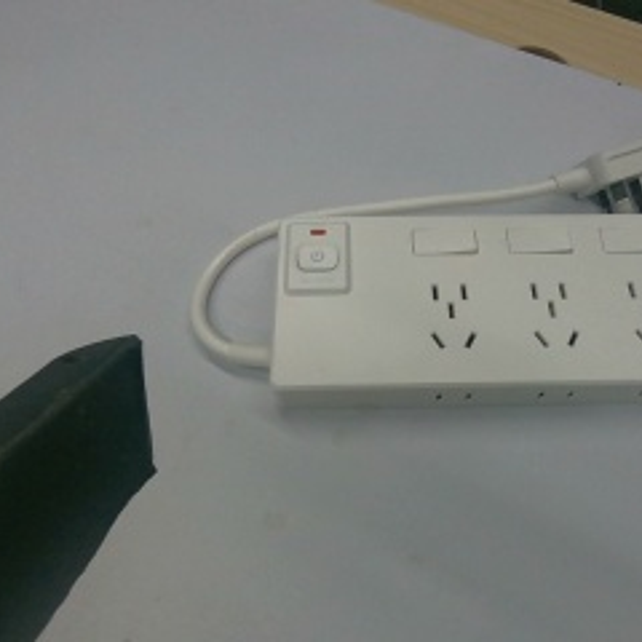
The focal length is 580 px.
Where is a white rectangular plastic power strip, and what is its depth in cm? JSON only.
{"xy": [549, 308], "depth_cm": 25.6}
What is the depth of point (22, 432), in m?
0.065
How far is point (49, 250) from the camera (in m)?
0.294
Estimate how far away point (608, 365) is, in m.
0.240
